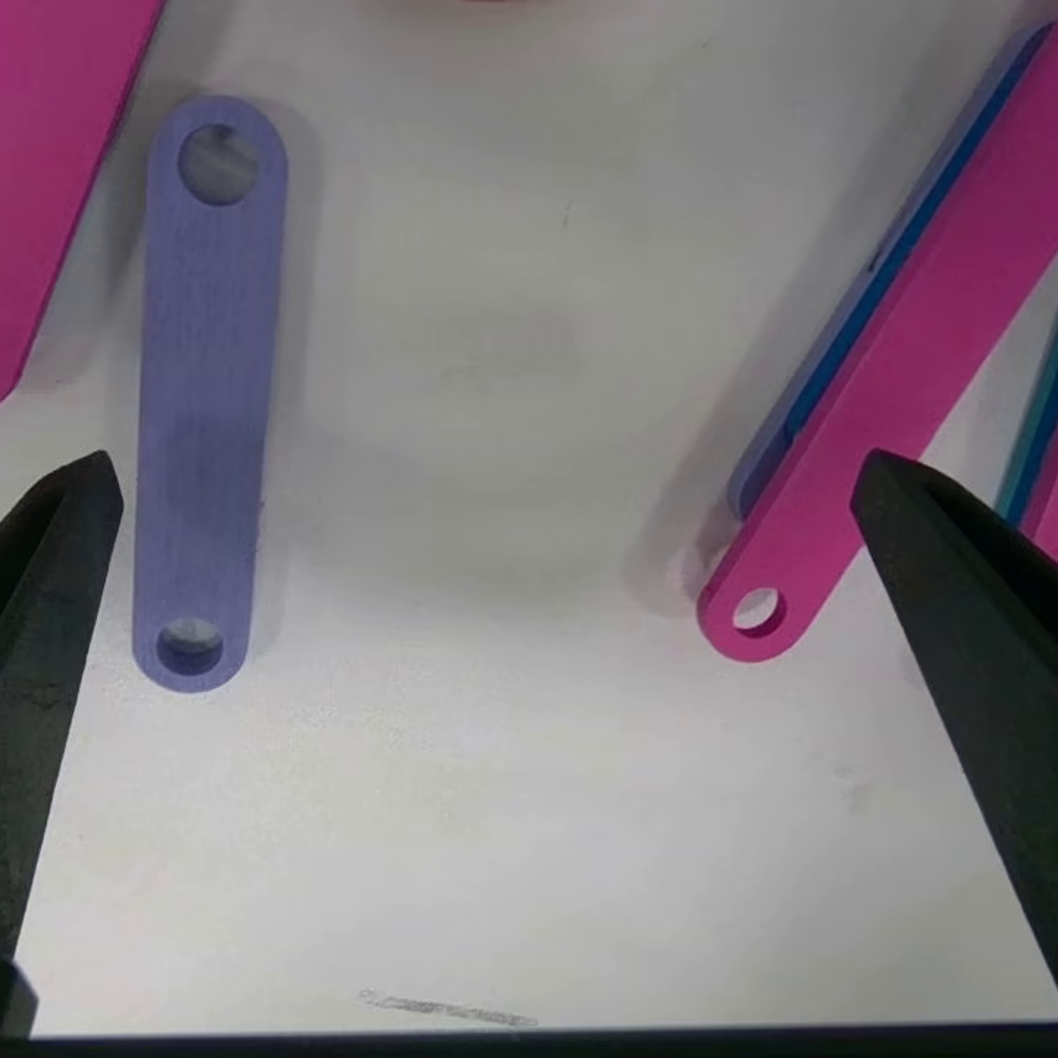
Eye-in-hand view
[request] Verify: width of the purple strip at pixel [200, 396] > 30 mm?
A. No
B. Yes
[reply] A.
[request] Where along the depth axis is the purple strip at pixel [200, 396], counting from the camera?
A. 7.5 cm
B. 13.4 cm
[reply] B.
